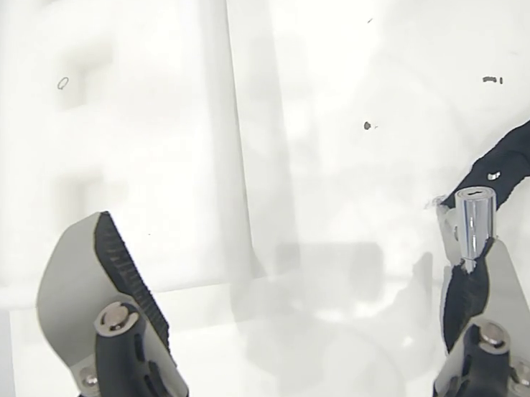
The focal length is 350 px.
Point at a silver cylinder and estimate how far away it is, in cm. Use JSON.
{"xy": [475, 204], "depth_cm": 16.8}
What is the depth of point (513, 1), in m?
0.217
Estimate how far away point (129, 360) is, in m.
0.075
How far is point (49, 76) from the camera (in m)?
0.246
